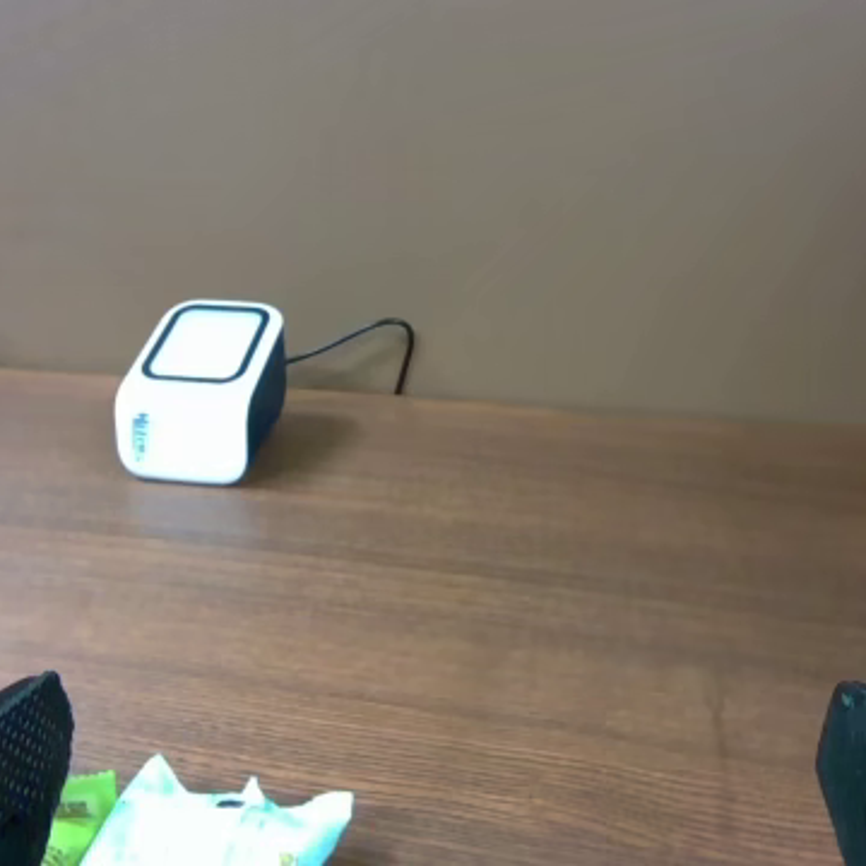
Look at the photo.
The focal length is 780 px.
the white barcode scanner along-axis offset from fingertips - 38.6 centimetres.
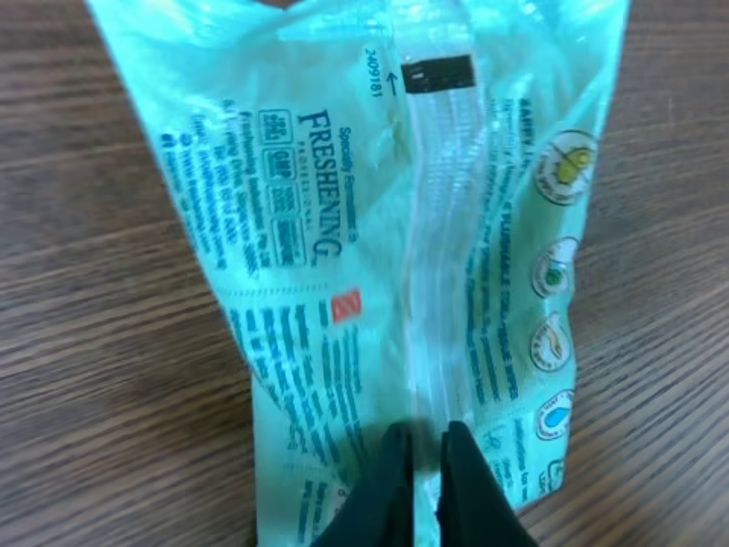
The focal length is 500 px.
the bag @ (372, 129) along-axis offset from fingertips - 3.4 centimetres.
